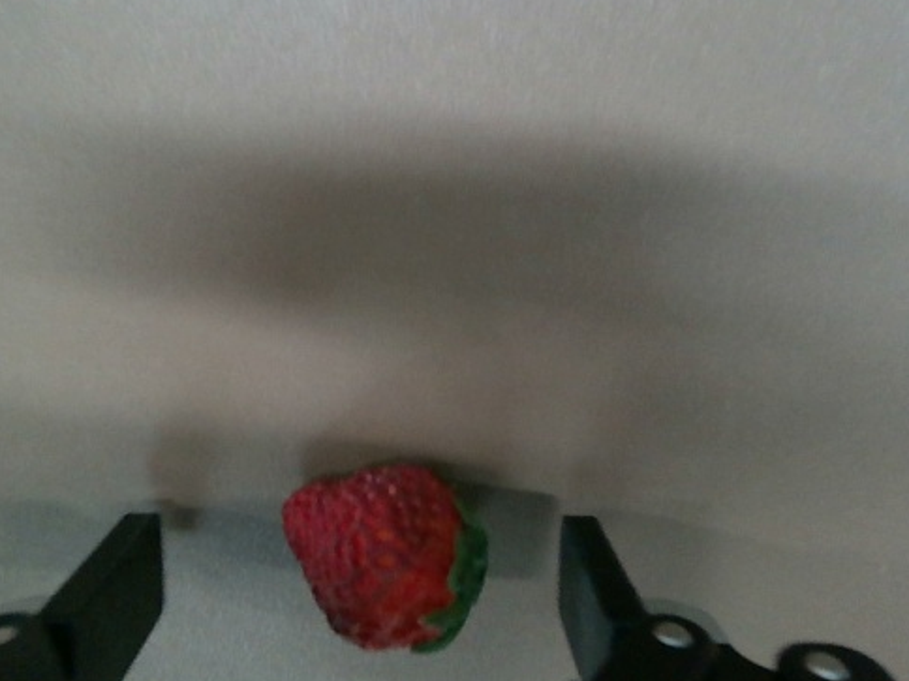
**Question:** Sideways adjustment for the strawberry at (384,539)? (Unit: centimetres)
**Answer:** About 0.6 cm to the right.

**Question:** Checking: how far is the strawberry at (384,539) from my camera right now? (Unit: centimetres)
**Answer:** Depth: 12.9 cm.

